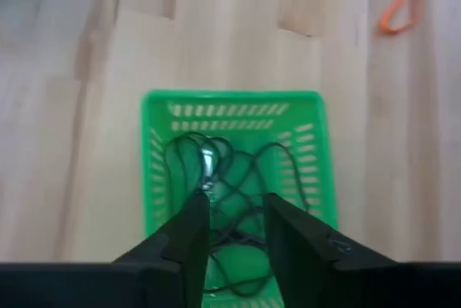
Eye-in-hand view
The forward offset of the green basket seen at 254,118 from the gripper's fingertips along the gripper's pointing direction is 9.3 cm.
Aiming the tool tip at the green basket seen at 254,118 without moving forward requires 1.9 cm right and 1.5 cm up.
